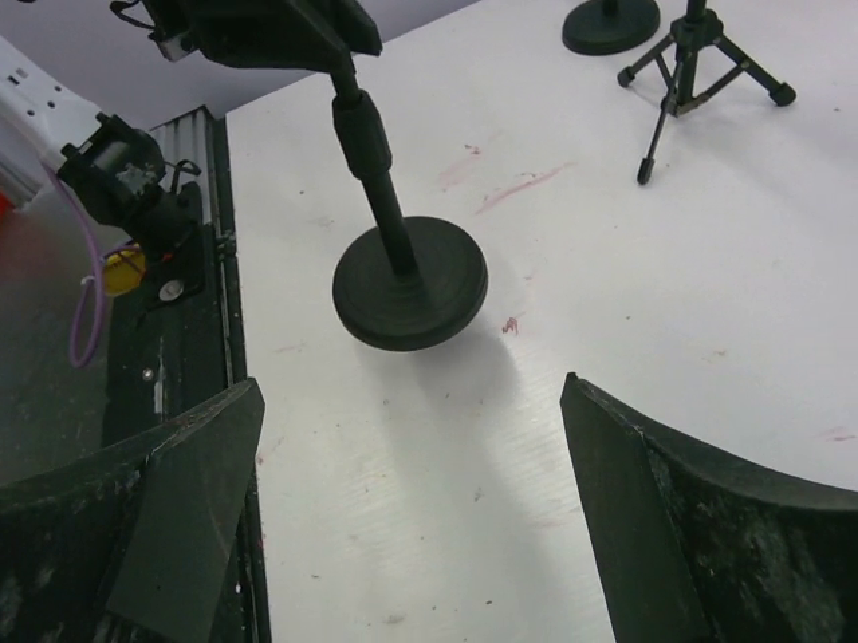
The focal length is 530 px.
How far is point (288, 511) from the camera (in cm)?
39.3
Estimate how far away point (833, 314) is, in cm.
36.4
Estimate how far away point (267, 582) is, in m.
0.37
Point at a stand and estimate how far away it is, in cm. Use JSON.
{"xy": [599, 27], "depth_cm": 60.4}
